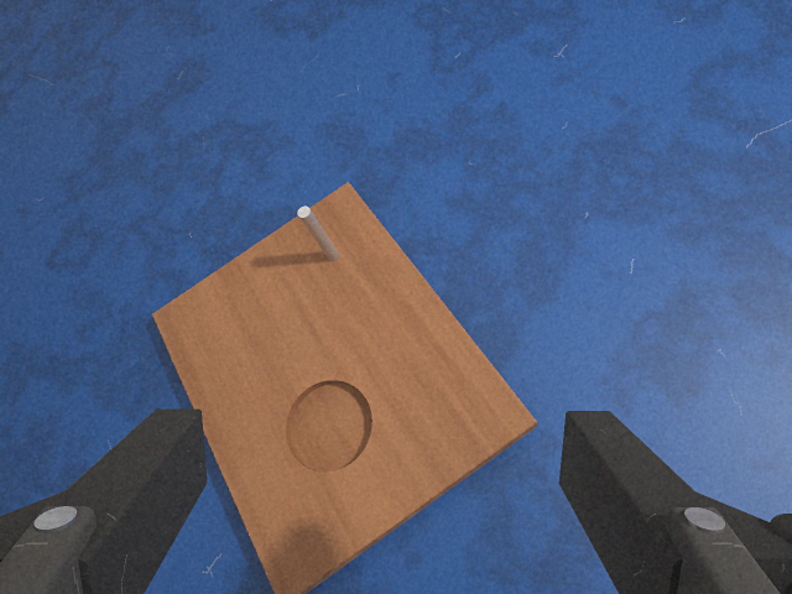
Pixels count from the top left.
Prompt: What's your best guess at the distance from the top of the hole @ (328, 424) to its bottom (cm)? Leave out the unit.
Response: 0.5

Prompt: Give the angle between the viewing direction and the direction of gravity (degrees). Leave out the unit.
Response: 27

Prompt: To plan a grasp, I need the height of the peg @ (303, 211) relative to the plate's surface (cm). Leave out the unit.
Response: 3.8

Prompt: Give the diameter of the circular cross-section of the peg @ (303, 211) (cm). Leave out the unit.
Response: 0.6

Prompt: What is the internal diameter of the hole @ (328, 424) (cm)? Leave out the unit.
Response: 3.7

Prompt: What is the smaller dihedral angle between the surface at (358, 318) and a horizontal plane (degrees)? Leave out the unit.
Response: 0

